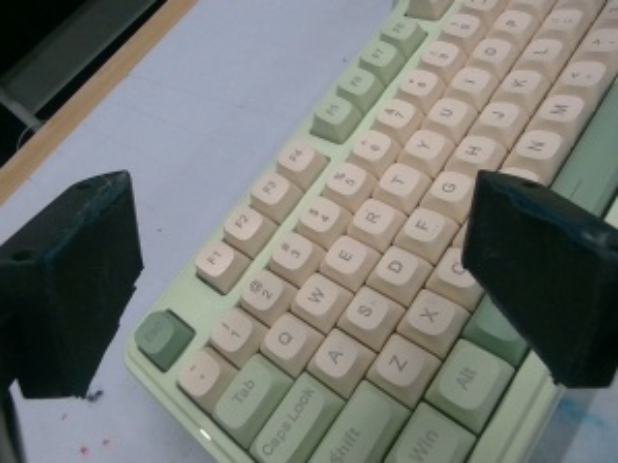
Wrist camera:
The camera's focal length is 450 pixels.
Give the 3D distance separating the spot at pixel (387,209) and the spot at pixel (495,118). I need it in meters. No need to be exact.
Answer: Somewhere around 0.06 m.
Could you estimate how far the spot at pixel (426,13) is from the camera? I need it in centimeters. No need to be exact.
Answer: 23 cm or so.
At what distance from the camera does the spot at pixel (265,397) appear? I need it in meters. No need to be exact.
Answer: Looks like 0.15 m.
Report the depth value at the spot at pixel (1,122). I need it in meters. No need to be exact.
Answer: 1.39 m or so.
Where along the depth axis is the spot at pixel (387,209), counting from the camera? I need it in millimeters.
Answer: Depth: 175 mm.
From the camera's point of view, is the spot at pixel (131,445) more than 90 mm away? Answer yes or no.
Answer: Yes.
